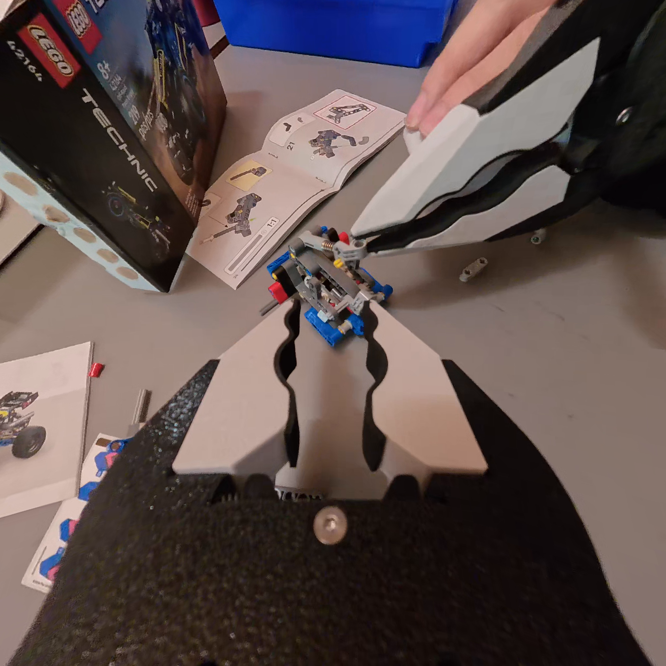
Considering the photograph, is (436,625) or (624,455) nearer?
(436,625)

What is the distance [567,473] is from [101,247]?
309 millimetres

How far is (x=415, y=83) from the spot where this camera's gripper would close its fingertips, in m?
0.342

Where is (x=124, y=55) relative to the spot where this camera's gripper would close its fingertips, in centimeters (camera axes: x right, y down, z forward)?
(-12.7, -15.4, 1.7)

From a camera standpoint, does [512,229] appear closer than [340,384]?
Yes

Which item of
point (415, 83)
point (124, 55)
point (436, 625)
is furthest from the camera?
point (415, 83)

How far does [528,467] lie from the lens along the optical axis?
63 mm

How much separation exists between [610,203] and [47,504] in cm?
46.5

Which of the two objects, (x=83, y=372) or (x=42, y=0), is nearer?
(x=42, y=0)

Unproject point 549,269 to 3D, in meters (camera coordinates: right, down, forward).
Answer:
(0.167, -0.049, 0.216)

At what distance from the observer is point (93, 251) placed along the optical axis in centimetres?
17.5

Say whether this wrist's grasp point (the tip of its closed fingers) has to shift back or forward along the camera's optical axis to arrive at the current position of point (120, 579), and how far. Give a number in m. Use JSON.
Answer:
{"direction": "back", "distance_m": 0.108}

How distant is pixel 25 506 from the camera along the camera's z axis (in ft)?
0.546

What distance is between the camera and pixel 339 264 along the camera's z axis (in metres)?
0.150

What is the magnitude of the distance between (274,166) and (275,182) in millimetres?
30

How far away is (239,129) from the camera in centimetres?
30.9

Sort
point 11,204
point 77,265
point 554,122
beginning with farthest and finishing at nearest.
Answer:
point 11,204, point 77,265, point 554,122

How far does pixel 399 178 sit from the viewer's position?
0.122 m

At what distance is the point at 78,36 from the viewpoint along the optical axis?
0.141 m

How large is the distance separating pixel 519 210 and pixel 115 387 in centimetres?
27.1

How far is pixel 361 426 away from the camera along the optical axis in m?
0.177

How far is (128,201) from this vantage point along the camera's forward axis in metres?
0.177

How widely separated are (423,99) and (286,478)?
21.4 cm

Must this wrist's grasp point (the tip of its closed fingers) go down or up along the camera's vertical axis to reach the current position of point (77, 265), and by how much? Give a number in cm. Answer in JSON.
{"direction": "up", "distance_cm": 4.4}

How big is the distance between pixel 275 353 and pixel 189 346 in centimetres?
13.9

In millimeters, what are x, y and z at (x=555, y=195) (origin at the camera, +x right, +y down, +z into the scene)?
(110, -68, 138)

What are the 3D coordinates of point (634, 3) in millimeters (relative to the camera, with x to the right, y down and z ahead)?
(96, -104, 89)
